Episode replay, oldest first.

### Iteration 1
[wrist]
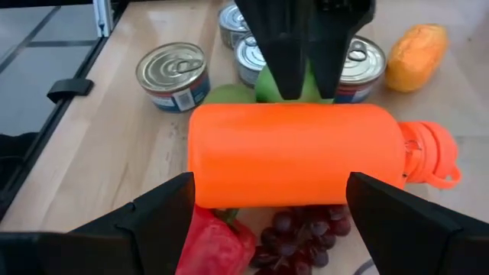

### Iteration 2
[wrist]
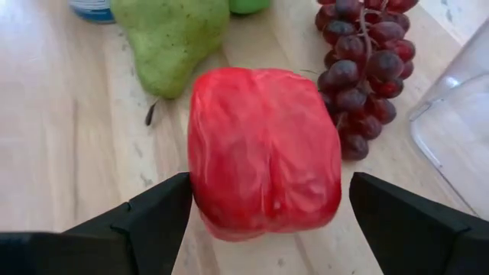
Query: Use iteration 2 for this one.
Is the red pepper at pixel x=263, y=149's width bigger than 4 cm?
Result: yes
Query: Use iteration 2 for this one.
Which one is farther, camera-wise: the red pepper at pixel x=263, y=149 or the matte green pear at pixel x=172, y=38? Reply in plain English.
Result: The matte green pear, by depth.
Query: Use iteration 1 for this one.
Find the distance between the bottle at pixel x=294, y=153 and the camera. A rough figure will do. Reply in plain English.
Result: The depth is 15 cm.
